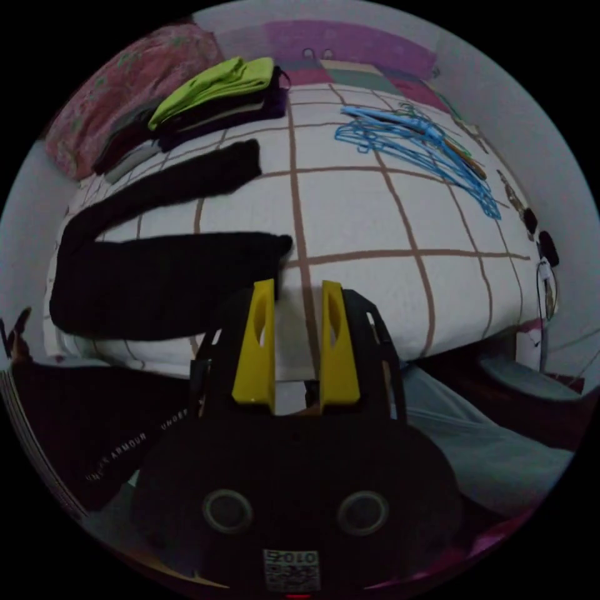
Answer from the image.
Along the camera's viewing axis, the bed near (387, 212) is 0.265 meters out.
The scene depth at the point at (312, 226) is 0.263 meters.
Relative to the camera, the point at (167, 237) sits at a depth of 0.268 meters.
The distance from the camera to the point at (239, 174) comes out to 0.281 meters.
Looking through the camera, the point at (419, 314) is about 0.239 meters away.
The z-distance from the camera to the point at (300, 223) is 0.265 meters.
